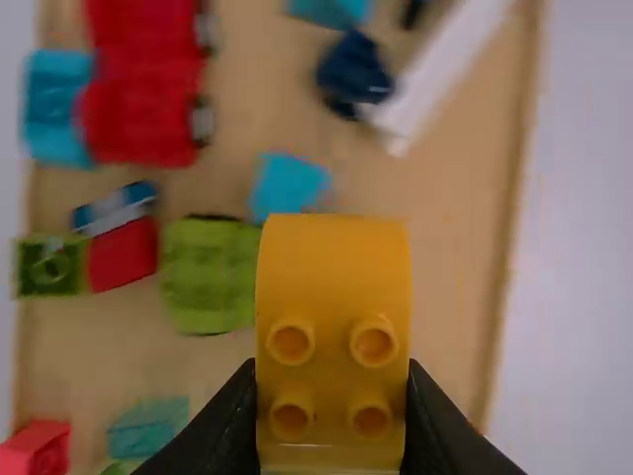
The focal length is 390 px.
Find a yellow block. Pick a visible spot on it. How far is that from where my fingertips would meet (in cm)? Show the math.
Where the fingertips would meet: at (326, 381), depth ≈ 9.5 cm
Yellow block: at (334, 288), depth ≈ 7.9 cm
Forward = object depth − fingertip depth = 7.9 − 9.5 = -1.6 cm
Right of the fingertips ≈ 0.2 cm
Down from the fingertips ≈ -2.5 cm
Total distance = √(forward² + right² + down²) = √((-1.6)² + 0.2² + (-2.5)²) = 3.0 cm
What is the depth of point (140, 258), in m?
0.20
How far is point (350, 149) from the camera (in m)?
0.21
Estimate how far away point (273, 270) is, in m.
0.08
